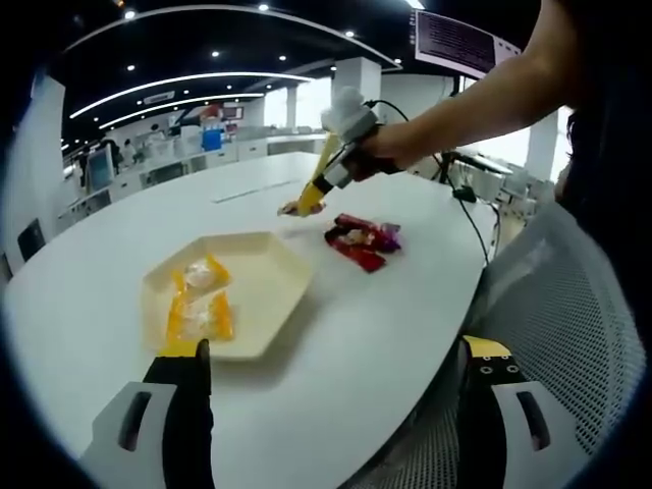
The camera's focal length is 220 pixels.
(1) Please give distance of the point at (240,187) from the point at (425,96). I need it in mm. Leave out the unit.
Solution: 4768
(2) the point at (240,187) or the point at (316,323) nearer to camera
Solution: point at (316,323)
(3) what is the distance from camera to the point at (304,100) minus the distance to the point at (425,96)
I need it in mm. Leave out the unit.
Solution: 1416
(4) Depth-wise, the point at (212,107) or the point at (428,231): which comes first?
Solution: point at (428,231)
(5) Camera-to-point at (282,393) range in mm? Leave out the unit.
Solution: 142
